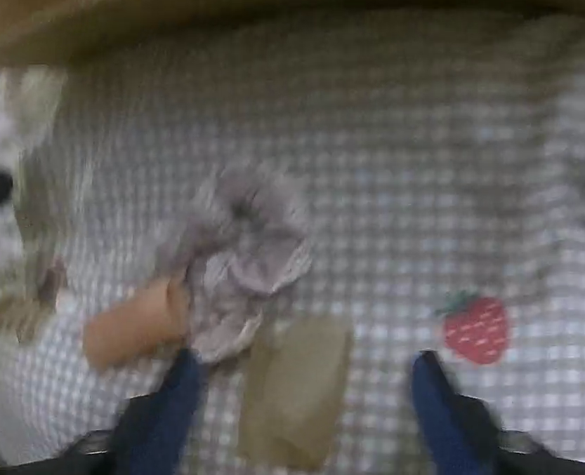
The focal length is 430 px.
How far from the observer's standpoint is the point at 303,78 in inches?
5.26

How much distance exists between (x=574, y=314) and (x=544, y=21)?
0.291 feet

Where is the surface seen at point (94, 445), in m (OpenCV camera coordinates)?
(-0.040, 0.041, 0.073)

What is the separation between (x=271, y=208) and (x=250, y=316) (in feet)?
0.114

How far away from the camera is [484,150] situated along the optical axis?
113mm

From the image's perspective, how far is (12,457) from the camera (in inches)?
6.39

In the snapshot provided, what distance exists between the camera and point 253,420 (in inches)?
5.00

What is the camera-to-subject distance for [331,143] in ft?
0.435

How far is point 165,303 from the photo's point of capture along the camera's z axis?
13.9 centimetres

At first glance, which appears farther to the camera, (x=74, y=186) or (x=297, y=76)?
(x=74, y=186)

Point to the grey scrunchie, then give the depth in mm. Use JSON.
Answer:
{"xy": [244, 255], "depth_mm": 136}

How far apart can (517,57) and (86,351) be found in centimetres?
18.3

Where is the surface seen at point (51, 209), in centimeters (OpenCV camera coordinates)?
(-11.3, -1.4, 18.0)

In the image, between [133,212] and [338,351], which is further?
[133,212]

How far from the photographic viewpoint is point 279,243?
0.445ft

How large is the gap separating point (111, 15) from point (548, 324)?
151mm

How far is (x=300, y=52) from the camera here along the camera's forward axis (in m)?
0.133
